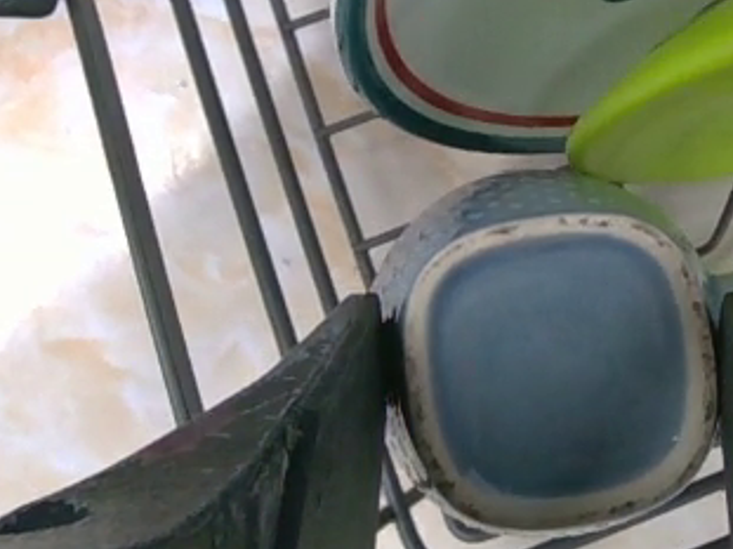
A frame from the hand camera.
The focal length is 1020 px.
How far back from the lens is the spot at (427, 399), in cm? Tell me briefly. Looking through the camera, the spot at (427, 399) is about 13.7 centimetres away.
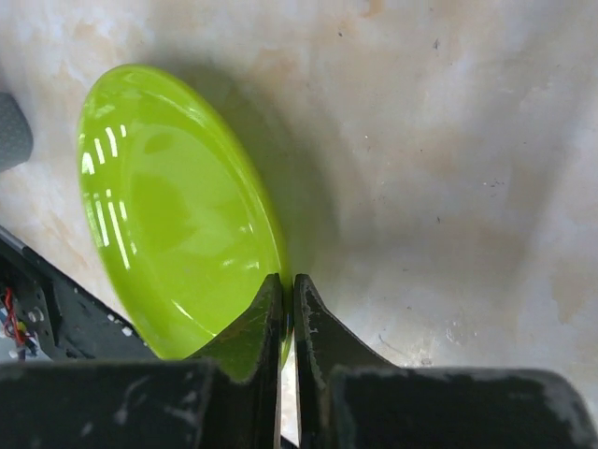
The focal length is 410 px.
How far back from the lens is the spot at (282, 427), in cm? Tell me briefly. Looking through the camera, the spot at (282, 427) is about 20.7 centimetres away.
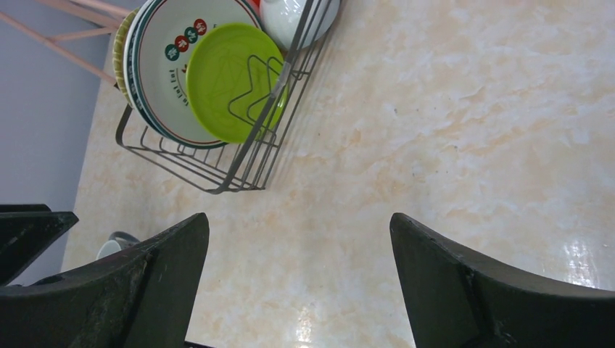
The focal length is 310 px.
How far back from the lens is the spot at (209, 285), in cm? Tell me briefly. Looking through the camera, the spot at (209, 285) is about 46.0 centimetres away.
